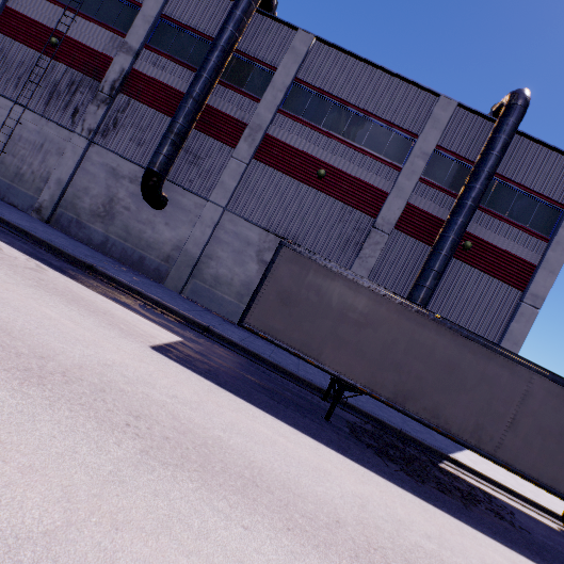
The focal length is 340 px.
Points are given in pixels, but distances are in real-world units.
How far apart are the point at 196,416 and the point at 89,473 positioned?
246 centimetres

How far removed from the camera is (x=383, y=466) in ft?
26.3

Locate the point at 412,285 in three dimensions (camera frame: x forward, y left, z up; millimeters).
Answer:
(16845, -6477, -193)

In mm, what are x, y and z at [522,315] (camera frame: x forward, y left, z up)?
(16212, -11627, -1623)

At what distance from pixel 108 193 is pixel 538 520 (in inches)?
881

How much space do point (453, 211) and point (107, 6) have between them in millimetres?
21072

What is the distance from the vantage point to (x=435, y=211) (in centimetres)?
1708

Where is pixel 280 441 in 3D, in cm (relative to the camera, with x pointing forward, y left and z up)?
(646, 1, -309)

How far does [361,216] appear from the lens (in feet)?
56.6

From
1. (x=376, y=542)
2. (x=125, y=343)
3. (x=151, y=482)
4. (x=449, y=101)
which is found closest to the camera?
(x=151, y=482)

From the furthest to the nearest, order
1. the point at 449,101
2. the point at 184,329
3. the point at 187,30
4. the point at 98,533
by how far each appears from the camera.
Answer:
the point at 187,30, the point at 449,101, the point at 184,329, the point at 98,533

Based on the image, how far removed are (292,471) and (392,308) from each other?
5396mm

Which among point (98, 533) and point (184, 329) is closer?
point (98, 533)

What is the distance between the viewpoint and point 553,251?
53.7 feet

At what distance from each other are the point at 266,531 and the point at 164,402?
272 cm

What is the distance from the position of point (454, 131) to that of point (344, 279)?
1281cm

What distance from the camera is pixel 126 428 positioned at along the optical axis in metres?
4.45

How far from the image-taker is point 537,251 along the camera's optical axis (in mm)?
16613

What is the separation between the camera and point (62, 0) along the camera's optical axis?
19.3 metres

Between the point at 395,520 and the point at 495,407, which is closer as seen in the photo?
the point at 395,520

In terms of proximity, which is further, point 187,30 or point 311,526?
point 187,30

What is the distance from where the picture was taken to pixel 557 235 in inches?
647

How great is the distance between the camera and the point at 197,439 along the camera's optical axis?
5.04 m
